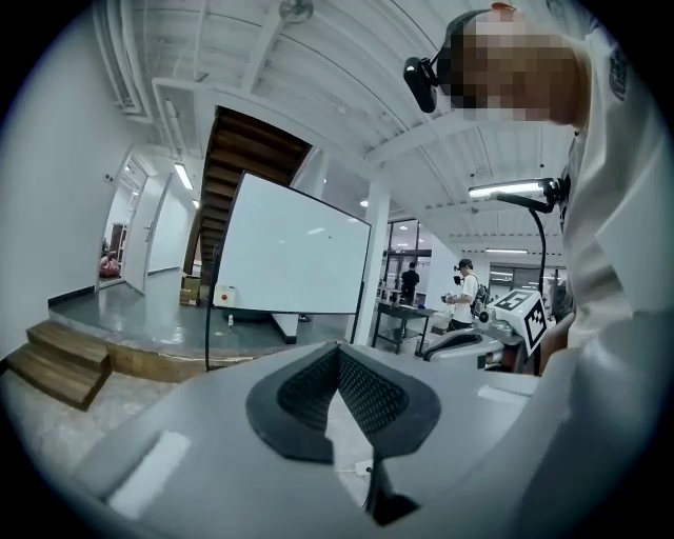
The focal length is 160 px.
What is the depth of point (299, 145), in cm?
181.0
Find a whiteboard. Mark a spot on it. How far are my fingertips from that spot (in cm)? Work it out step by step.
Where the fingertips would meet: pixel (347, 339), depth ~ 11.0 cm
Whiteboard: pixel (293, 253), depth ~ 110.7 cm
Ahead = object depth - fingertip depth = 110.7 - 11.0 = 99.7 cm
Right of the fingertips ~ -31.8 cm
Down from the fingertips ~ -14.9 cm
Total distance = sqrt(ahead**2 + right**2 + down**2) = sqrt(99.7**2 + (-31.8)**2 + (-14.9)**2) = 105.7 cm
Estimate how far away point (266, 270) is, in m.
1.003
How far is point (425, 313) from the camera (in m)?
2.272
